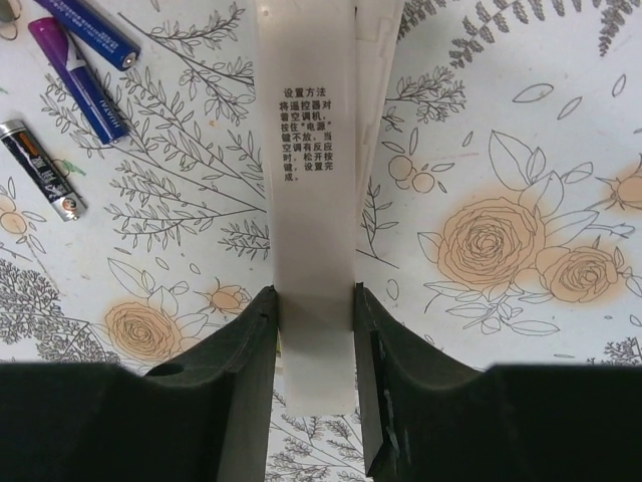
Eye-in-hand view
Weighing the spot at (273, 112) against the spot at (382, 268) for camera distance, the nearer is the spot at (273, 112).
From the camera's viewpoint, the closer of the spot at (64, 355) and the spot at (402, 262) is the spot at (402, 262).
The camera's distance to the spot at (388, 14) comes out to 4.3 inches.
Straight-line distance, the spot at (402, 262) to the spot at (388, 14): 3.6 inches.
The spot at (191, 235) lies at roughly 6.7 inches from the camera.
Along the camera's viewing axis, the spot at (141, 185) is 6.4 inches out.
